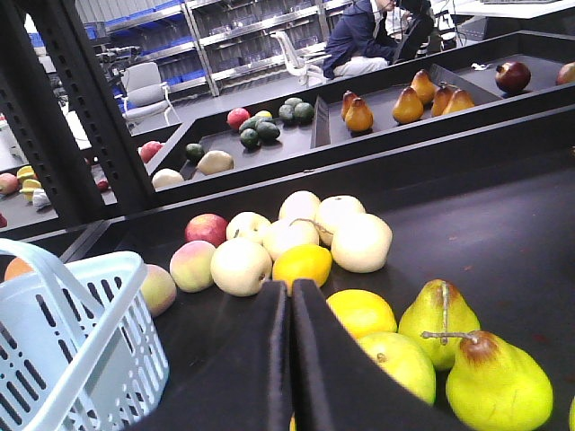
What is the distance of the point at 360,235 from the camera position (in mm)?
580

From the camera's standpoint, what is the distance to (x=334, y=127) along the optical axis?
4.283 ft

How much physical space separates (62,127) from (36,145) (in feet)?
0.21

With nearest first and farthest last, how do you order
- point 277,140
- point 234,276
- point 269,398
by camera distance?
point 269,398, point 234,276, point 277,140

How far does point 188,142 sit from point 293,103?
0.37 meters

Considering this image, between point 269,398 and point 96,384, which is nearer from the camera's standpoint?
point 269,398

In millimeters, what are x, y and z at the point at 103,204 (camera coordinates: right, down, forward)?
(-393, 6, 973)

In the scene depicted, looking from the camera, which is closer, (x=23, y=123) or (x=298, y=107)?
(x=23, y=123)

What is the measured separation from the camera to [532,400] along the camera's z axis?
33.2 cm

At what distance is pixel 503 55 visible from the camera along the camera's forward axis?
1.50 m

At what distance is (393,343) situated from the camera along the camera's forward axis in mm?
388

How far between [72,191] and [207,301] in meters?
0.43

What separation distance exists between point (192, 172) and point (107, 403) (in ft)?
2.96

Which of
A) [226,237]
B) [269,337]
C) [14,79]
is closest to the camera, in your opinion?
[269,337]

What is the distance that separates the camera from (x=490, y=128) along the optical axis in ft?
2.56

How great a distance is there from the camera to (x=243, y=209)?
2.776ft

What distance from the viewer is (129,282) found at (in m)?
0.44

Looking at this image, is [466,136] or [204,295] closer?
[204,295]

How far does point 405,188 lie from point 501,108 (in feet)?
0.85

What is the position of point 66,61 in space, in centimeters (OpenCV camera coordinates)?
(-37.6, -24.2, 77.4)

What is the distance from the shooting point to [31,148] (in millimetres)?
851

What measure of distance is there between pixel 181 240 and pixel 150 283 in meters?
0.25

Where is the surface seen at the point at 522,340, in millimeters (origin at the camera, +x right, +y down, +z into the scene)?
(232, 136, 438)
